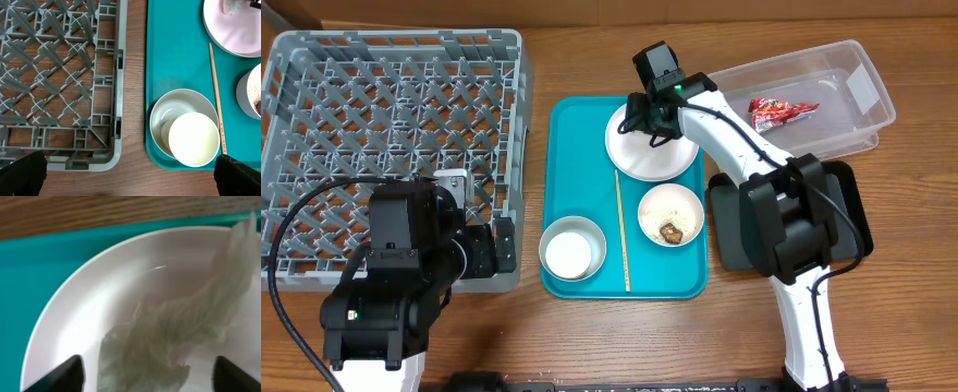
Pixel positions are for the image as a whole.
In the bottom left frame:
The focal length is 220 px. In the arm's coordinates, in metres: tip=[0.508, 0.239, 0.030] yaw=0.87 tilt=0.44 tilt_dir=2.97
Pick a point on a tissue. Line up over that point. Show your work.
Tissue: pixel (169, 334)
Spot straight below the gripper: (155, 353)
Error right in the image ≈ 0.007 m
Error up in the image ≈ 0.010 m
Image right, in the arm's axes = (cos(yaw), sin(yaw)) = (cos(0.87), sin(0.87)) = (0.645, 0.764)
Image up, in the arm's axes = (-sin(yaw), cos(yaw)) = (-0.764, 0.645)
Move = error right × image right + error up × image up = 0.007 × (0.645, 0.764) + 0.010 × (-0.764, 0.645) = (-0.003, 0.012) m
Goal = tip + move = (0.508, 0.239) + (-0.003, 0.012) = (0.505, 0.251) m
Distance to move = √((-0.003)² + 0.012²) = 0.012 m
Already lined up (within 0.02 m)? 0.012 < 0.02, so yes
